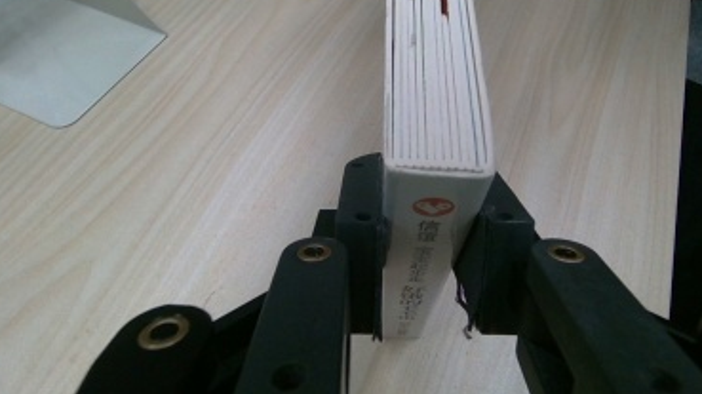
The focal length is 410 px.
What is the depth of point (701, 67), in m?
1.144
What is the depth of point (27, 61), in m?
0.250
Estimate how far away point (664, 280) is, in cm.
18.1
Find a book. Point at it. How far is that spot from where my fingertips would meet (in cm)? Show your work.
Where the fingertips would meet: at (417, 197), depth ≈ 11.4 cm
Book: at (436, 153), depth ≈ 7.3 cm
Forward = object depth - fingertip depth = 7.3 - 11.4 = -4.1 cm
Right of the fingertips ≈ 0.0 cm
Down from the fingertips ≈ -1.0 cm
Distance = √(forward² + right² + down²) = √((-4.1)² + 0.0² + (-1.0)²) = 4.2 cm
